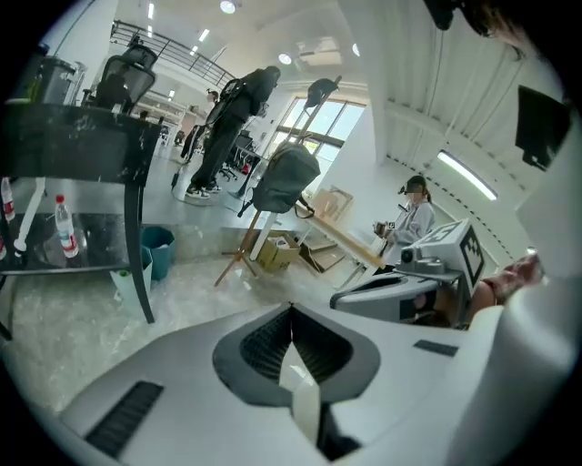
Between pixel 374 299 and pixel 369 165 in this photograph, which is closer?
pixel 374 299

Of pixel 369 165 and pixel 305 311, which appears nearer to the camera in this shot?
pixel 305 311

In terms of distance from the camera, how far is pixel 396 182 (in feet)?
9.614

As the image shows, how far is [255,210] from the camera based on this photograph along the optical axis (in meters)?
1.907

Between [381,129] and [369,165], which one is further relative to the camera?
[369,165]

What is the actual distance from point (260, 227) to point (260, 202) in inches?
29.57

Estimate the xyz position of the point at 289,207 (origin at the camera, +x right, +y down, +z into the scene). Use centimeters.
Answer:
(-0.6, -19.3, 96.8)

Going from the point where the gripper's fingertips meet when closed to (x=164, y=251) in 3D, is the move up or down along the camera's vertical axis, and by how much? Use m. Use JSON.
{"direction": "down", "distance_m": 0.041}

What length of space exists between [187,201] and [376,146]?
11.624ft

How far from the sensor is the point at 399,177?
2.880 m

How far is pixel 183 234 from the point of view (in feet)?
2.790

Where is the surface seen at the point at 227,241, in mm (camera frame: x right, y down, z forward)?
(-589, 63, 1227)

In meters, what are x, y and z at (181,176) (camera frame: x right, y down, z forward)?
(-1.577, -0.854, 1.594)

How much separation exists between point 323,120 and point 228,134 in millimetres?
4660

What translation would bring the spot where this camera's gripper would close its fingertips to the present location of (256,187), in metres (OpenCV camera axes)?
(-0.200, -0.329, 0.643)

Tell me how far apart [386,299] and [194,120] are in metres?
6.964

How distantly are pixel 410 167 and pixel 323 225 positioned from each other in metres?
3.709

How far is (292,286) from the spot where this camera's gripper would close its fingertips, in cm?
140.2

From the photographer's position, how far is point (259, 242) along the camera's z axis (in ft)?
4.512

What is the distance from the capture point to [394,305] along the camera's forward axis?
95mm

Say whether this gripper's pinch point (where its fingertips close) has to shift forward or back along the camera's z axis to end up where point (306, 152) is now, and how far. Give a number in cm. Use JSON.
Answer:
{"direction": "forward", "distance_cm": 54.8}

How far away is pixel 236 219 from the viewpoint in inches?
53.40

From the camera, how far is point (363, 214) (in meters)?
3.412

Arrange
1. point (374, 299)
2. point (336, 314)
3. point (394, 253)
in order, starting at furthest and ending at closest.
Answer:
1. point (394, 253)
2. point (374, 299)
3. point (336, 314)

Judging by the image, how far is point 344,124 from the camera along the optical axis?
3.741 m

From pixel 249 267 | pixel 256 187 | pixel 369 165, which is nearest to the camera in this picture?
pixel 256 187

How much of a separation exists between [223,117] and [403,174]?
4049 millimetres
